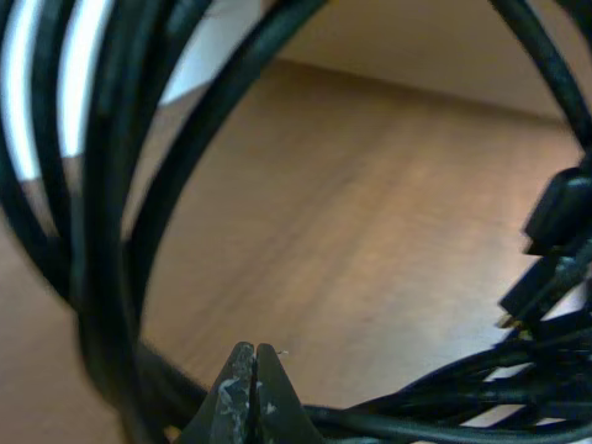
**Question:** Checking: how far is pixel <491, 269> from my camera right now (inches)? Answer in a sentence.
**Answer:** The distance from the camera to pixel <491, 269> is 19.8 in.

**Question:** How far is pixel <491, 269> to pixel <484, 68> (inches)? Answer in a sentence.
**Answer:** The segment joining pixel <491, 269> and pixel <484, 68> has a length of 21.0 in.

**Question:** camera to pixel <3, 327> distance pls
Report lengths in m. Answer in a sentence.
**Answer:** The estimated depth of pixel <3, 327> from the camera is 0.382 m.

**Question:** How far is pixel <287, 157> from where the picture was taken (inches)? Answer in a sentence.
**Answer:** The estimated depth of pixel <287, 157> from the camera is 26.3 in.

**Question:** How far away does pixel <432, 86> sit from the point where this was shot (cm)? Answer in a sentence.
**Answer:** Relative to the camera, pixel <432, 86> sits at a depth of 92.1 cm.

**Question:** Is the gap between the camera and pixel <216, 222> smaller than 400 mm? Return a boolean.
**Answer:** False

